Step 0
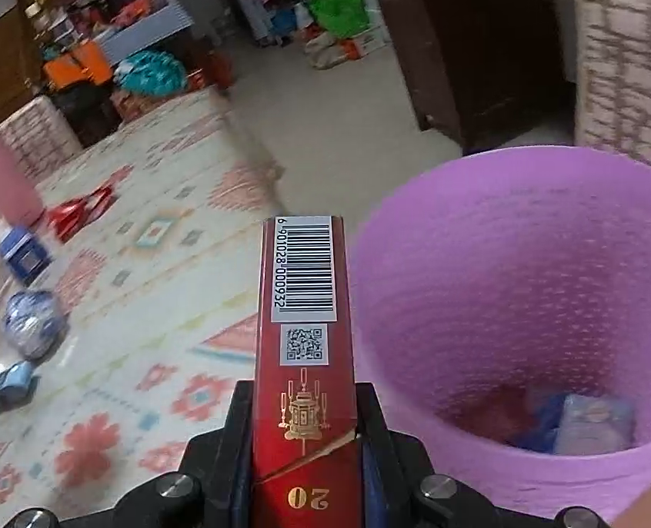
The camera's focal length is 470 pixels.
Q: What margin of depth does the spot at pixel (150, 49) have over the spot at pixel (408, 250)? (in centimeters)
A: 239.2
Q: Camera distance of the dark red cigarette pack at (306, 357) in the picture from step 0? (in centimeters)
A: 10.3
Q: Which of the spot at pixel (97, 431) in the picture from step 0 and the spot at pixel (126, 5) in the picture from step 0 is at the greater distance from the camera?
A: spot at pixel (126, 5) in the picture from step 0
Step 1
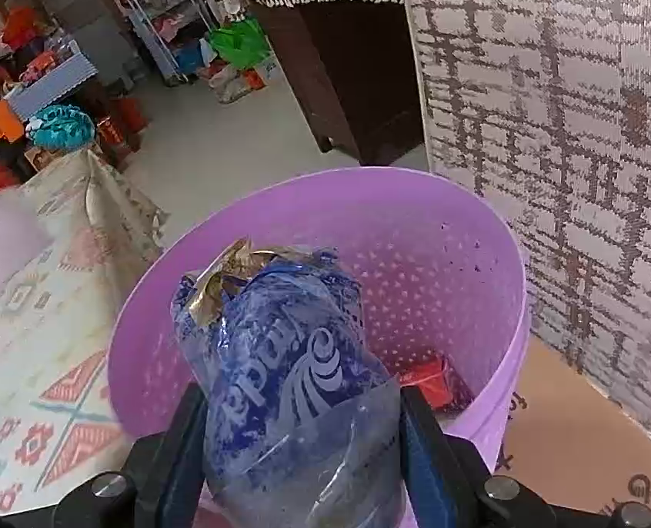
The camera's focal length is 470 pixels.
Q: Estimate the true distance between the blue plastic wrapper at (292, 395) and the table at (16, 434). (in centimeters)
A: 27.1
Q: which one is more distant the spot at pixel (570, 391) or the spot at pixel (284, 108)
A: spot at pixel (284, 108)
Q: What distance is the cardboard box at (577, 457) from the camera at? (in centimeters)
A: 33.7
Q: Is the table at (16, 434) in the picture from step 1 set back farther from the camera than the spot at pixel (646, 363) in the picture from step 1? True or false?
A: False
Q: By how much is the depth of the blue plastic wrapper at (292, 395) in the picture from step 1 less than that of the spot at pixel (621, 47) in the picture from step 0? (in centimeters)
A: 26.7
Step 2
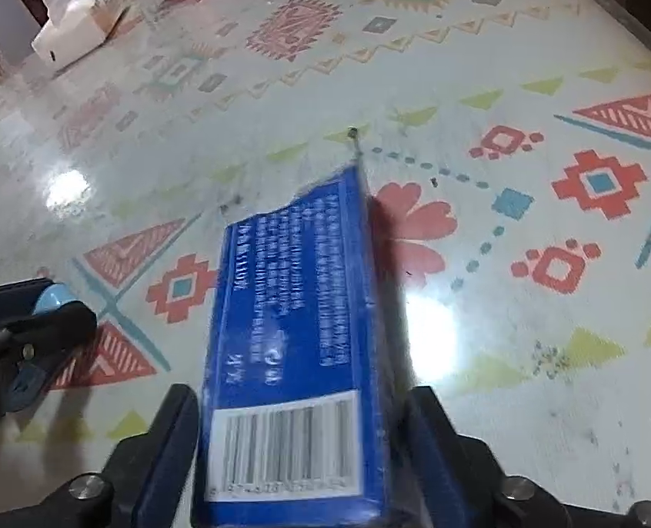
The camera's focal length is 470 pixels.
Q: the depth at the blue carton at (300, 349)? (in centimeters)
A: 11.3
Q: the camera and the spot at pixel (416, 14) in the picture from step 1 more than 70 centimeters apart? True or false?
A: False
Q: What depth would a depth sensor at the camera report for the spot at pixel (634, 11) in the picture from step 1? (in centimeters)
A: 23.1
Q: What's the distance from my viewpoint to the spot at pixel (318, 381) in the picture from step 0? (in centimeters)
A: 10.0
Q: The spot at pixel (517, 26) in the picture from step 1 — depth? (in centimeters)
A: 32.4
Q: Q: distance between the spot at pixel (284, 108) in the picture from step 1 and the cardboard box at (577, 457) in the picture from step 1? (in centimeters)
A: 240.4
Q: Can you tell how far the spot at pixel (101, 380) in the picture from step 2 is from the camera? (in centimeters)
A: 17.4
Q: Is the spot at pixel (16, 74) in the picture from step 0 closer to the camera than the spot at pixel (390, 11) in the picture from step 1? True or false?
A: False
